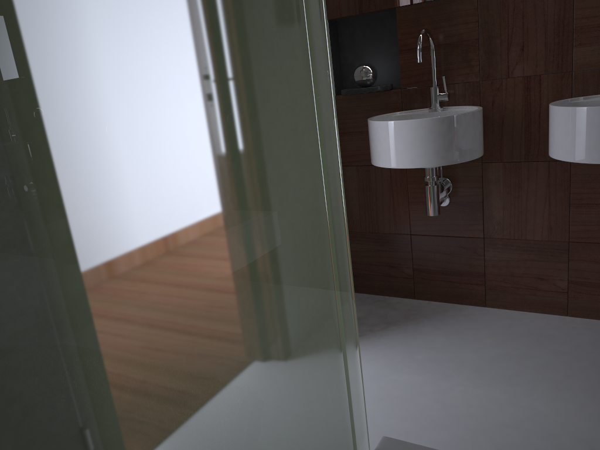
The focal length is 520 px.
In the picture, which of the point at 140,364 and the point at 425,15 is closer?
the point at 140,364

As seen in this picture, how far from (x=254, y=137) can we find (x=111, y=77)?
19 centimetres

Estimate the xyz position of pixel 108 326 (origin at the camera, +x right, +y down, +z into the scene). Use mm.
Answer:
(-148, 78, 400)

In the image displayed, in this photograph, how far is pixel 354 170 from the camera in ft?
7.79

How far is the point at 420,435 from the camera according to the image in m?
1.53

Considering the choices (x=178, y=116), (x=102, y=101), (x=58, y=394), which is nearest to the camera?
(x=58, y=394)

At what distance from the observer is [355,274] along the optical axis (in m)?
2.54

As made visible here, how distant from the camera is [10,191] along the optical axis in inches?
13.1

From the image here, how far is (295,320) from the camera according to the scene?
2.10ft

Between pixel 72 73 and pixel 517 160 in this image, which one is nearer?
pixel 72 73

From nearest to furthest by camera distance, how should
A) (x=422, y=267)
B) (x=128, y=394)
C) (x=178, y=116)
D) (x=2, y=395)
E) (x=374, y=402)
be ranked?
(x=2, y=395), (x=128, y=394), (x=178, y=116), (x=374, y=402), (x=422, y=267)

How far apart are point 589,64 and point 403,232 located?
0.96 meters

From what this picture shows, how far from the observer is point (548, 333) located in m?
1.99

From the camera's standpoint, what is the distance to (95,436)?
0.39 metres

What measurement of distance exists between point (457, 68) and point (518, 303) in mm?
994

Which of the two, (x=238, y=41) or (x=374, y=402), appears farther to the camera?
(x=374, y=402)

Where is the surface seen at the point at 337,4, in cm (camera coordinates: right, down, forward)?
(16, -93, 219)

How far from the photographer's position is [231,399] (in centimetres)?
54

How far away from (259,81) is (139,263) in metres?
0.25

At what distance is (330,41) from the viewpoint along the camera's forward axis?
2.26 metres

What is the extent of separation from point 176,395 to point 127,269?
131 millimetres

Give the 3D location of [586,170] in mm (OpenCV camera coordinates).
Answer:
(1051, -201, 1904)

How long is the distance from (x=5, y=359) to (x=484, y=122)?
1989 mm
